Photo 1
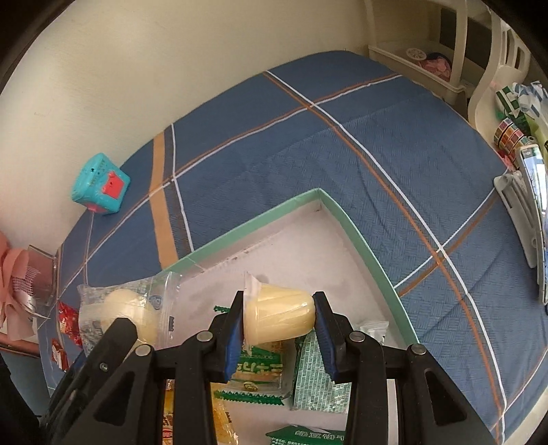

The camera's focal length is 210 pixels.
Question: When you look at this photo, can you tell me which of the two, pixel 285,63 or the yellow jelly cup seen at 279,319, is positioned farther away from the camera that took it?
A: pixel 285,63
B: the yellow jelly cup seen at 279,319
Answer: A

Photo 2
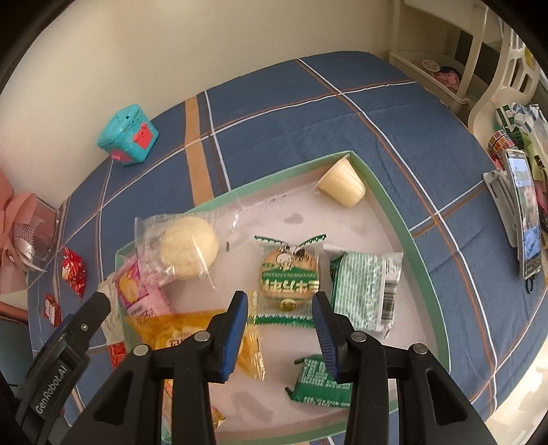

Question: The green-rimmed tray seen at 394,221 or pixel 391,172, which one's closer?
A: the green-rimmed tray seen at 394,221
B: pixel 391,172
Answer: A

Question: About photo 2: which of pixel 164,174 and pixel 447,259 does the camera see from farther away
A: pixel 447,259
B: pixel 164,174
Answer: B

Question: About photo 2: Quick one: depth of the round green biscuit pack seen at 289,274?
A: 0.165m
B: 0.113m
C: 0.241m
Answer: A

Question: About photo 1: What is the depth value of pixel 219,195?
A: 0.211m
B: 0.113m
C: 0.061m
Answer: A

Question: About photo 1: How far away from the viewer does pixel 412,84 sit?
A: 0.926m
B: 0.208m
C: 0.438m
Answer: B

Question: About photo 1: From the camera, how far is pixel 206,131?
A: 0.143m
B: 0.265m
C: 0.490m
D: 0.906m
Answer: B

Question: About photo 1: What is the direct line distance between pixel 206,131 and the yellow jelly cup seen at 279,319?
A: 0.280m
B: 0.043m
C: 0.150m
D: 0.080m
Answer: A

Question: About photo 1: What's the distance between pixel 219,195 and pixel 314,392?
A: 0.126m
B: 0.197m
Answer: B

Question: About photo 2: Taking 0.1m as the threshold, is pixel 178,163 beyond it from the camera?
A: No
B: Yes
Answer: B

